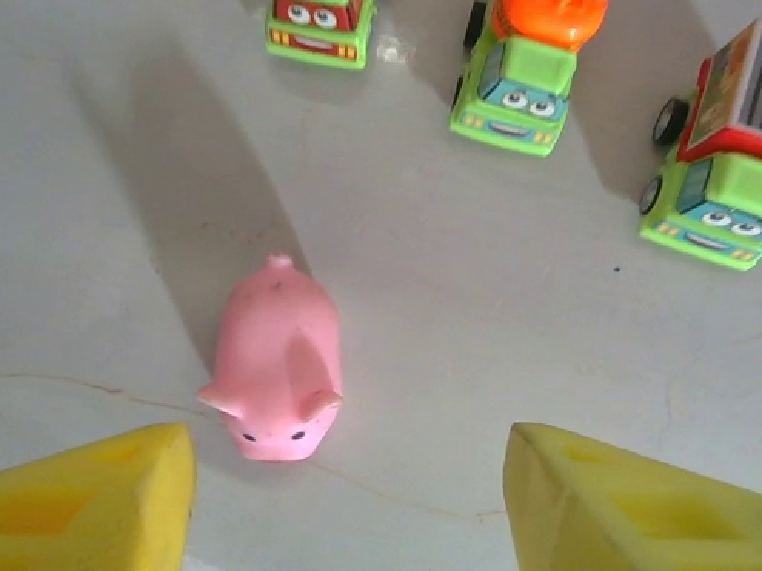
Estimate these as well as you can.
(1) Suppose the photo is turned upside down. Does the orange-topped truck end up nearer the bottom than the pink pig?
Solution: Yes.
(2) In the camera's view, which way would the pink pig need to slide to line up with the orange-topped truck: left or right?
Solution: Right.
(3) Which of the pink pig or the orange-topped truck has the larger y coordinate if y increases upward in the image?
Solution: The orange-topped truck.
(4) To bring the pink pig into the middle of the view after focusing on the orange-topped truck, should I tell the operator to pan left or right?
Solution: Left.
